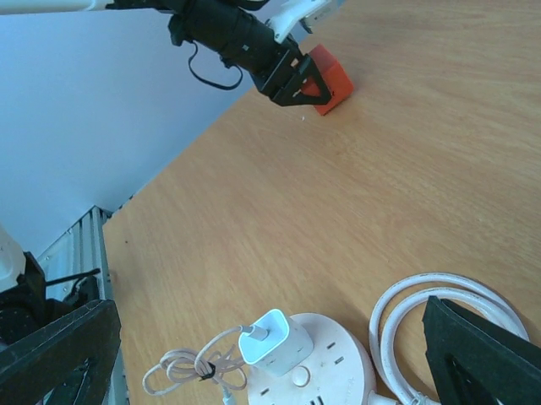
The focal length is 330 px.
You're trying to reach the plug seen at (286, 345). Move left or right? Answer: Right, as far as I can tell.
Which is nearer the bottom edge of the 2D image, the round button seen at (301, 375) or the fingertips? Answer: The round button seen at (301, 375) is nearer the bottom of the 2D image than the fingertips.
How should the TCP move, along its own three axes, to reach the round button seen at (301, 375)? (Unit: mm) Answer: The gripper should go 24 mm to the right, 161 mm down and 100 mm forward.
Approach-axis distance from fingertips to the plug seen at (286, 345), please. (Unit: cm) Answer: Close to 10 cm.
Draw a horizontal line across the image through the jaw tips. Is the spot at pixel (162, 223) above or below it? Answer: The spot at pixel (162, 223) appears above the jaw tips in the image.
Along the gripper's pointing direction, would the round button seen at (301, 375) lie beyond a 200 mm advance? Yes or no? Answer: No.
